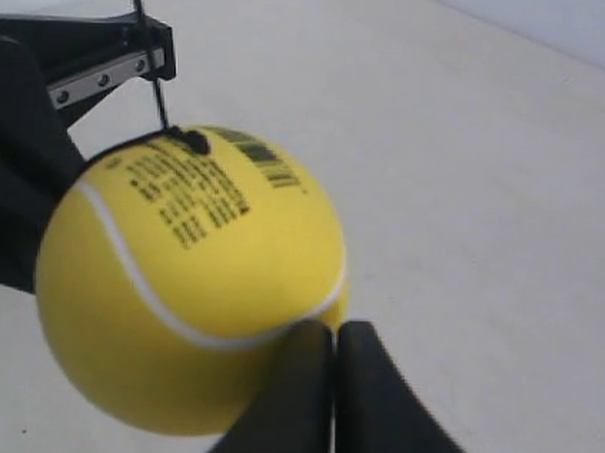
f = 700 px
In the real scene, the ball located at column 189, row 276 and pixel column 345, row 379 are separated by 2.8 cm, point to point.
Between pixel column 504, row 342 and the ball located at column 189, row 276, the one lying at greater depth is pixel column 504, row 342.
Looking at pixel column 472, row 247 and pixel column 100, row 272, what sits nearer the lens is pixel column 100, row 272.
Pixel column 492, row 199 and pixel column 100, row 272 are 38.7 cm apart.
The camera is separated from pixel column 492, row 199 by 46.0 cm.
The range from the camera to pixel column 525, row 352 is 35.2 cm.
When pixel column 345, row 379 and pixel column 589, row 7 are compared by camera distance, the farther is pixel column 589, row 7.
